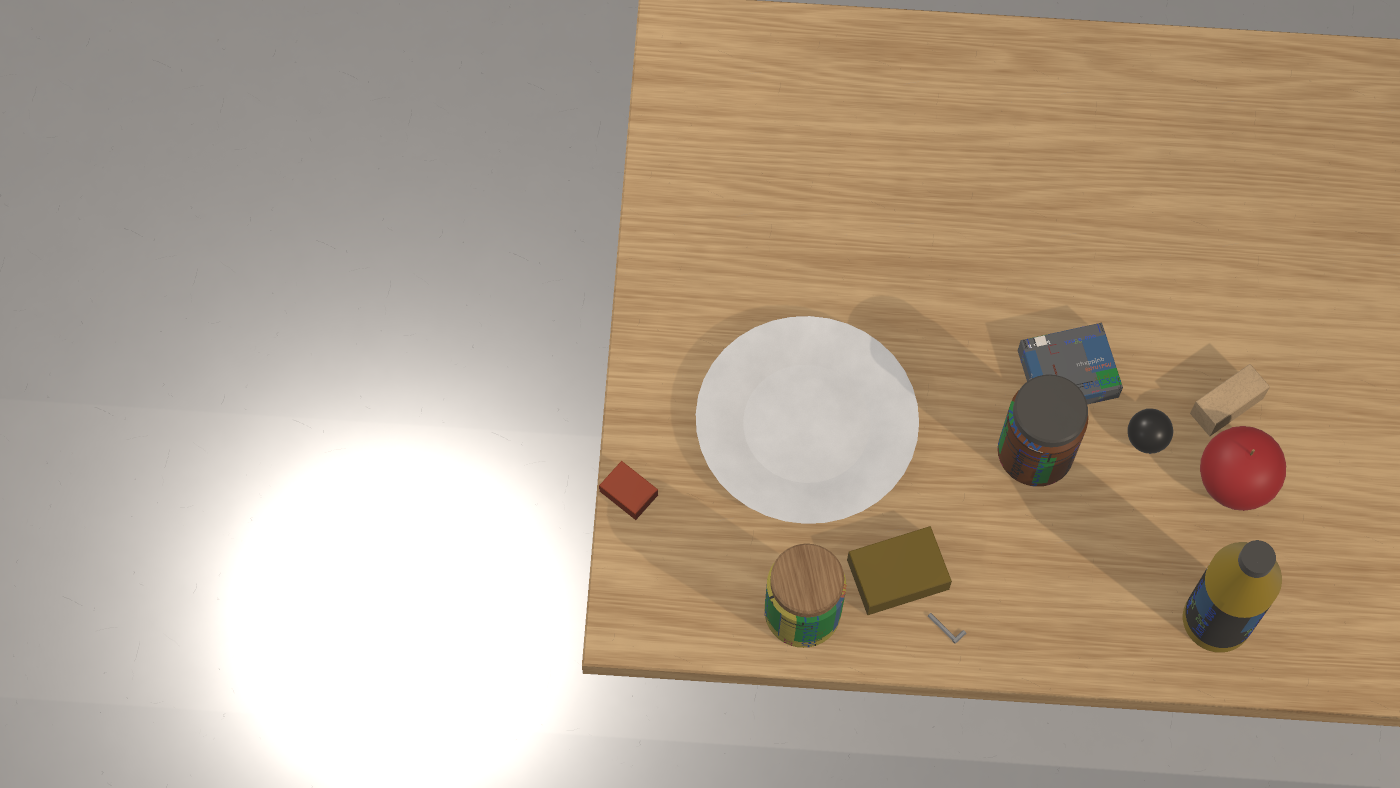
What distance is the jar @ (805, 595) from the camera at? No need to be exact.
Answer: 2.2 m.
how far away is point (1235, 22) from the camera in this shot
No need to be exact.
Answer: 3.5 m.
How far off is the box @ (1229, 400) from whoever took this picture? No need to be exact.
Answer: 2.4 m.
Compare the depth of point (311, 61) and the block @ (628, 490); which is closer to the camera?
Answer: The block @ (628, 490).
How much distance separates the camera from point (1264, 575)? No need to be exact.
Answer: 2.2 m.
